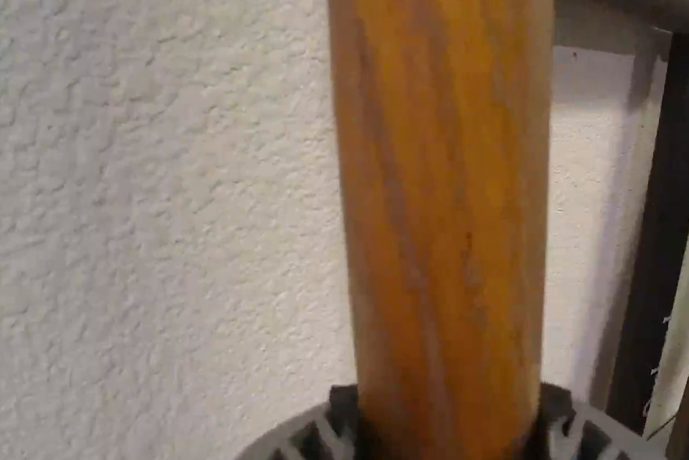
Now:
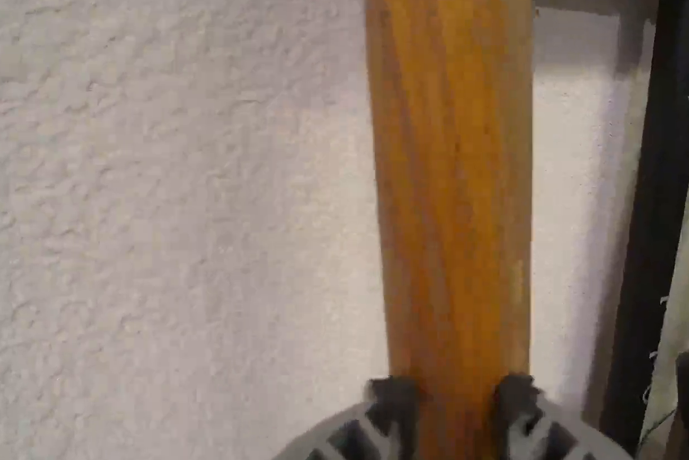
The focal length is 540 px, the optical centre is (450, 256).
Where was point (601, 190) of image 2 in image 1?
[610, 214]
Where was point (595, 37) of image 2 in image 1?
[611, 73]
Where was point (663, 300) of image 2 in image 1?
[666, 320]
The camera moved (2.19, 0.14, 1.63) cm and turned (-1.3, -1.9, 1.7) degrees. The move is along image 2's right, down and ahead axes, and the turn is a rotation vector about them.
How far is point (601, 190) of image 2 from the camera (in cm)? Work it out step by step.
In image 1: (610, 214)
Lens distortion: small
With the camera's turn undone = (610, 214) rotated by (1.3, 1.9, -1.7) degrees = (629, 196)
Parallax in x = 629 − 601 = 28 px
Pixels from centre = 629 − 450 = 179 px
Depth = (focal length × move right − pixels from centre × move ahead) / parallax = (540 × 2.19 − 179 × 1.63) / 28 = (1182.6 − 291.77) / 28 = 890.83 / 28 = 31.8 cm
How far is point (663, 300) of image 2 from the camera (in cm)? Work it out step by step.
In image 1: (666, 320)
Lens distortion: small
With the camera's turn undone = (666, 320) rotated by (1.3, 1.9, -1.7) degrees = (688, 302)
Parallax in x = 688 − 663 = 25 px
Pixels from centre = 688 − 450 = 238 px
Depth = (focal length × move right − pixels from centre × move ahead) / parallax = (540 × 2.19 − 238 × 1.63) / 25 = (1182.6 − 387.94) / 25 = 794.66 / 25 = 31.8 cm
